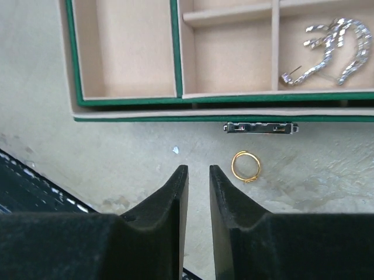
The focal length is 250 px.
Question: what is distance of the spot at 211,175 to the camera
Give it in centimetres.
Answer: 12.3 cm.

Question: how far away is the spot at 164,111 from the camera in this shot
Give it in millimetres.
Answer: 135 mm.

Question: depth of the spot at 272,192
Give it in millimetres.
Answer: 185 mm.

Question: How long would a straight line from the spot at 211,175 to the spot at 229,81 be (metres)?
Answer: 0.053 m.

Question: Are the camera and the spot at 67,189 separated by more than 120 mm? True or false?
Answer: True.

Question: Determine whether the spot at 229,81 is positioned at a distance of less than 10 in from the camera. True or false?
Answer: True.

